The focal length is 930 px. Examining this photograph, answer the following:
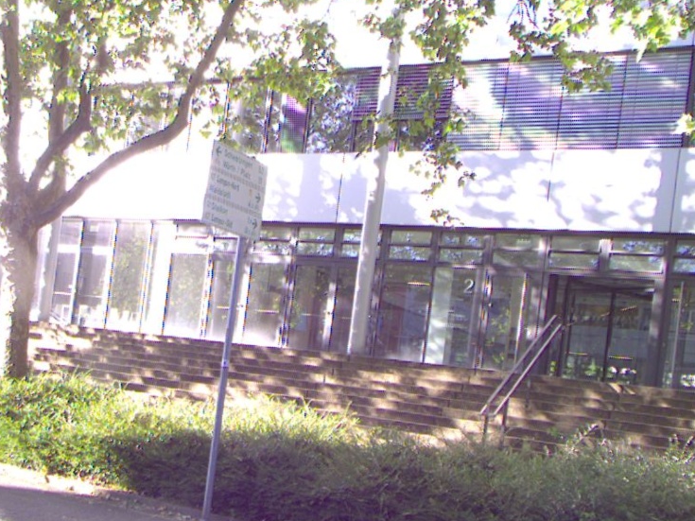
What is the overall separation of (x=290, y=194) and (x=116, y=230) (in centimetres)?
1061

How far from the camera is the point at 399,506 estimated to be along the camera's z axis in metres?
8.61

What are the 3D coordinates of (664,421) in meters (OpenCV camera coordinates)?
(4.83, 2.44, 15.11)

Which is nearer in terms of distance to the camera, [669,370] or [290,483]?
[290,483]

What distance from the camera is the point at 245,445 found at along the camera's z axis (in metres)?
9.67

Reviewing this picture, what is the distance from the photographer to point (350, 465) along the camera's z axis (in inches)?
352

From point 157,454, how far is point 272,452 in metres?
1.24

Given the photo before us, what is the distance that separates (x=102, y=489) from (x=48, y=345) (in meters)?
11.2

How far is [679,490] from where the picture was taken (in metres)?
8.06

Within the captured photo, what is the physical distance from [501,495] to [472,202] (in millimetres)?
13957

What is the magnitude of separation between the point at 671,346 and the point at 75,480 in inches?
559

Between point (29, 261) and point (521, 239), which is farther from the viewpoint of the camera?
point (521, 239)

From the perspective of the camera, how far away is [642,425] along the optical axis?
14.9 metres

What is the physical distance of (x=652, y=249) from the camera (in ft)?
83.1

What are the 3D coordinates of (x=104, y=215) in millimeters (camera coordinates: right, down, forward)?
(-6999, -1288, 26444)

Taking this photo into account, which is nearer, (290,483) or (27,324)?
(290,483)

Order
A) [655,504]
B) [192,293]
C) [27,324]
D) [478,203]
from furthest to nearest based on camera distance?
[192,293] > [478,203] > [27,324] > [655,504]

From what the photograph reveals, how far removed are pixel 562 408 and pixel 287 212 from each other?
1031cm

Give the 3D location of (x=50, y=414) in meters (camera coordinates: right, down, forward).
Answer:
(-3.59, 1.77, 10.85)

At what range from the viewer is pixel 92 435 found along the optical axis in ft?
32.7

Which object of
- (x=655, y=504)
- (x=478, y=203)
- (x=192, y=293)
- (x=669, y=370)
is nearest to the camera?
(x=655, y=504)

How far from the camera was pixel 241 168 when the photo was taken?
905cm

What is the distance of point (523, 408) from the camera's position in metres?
15.6
